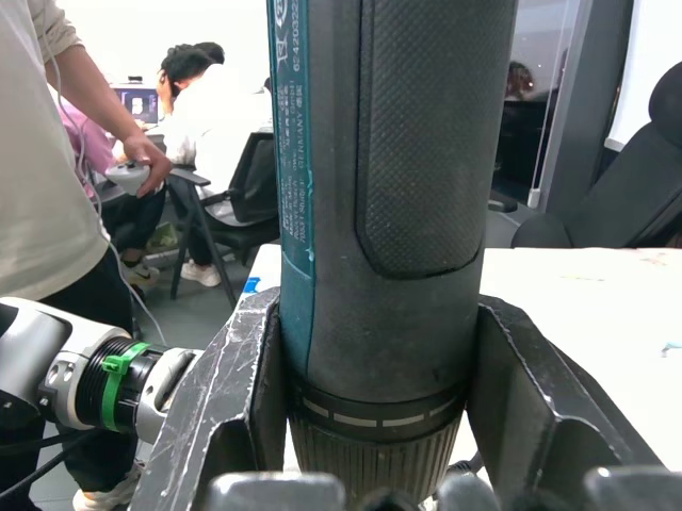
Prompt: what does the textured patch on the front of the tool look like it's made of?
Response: black rubber

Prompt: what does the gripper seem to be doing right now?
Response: gripping a handheld power tool

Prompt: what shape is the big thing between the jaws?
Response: roughly cylindrical

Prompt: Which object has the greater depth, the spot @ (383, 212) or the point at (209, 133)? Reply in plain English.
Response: In terms of distance to the camera, between the spot @ (383, 212) and the point at (209, 133) the larger belongs to the point at (209, 133).

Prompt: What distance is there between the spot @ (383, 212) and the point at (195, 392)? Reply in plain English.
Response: The spot @ (383, 212) and the point at (195, 392) are 3.8 cm apart.

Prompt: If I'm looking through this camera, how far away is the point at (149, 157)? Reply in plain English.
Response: In this image, the depth of the point at (149, 157) is roughly 73.2 cm.

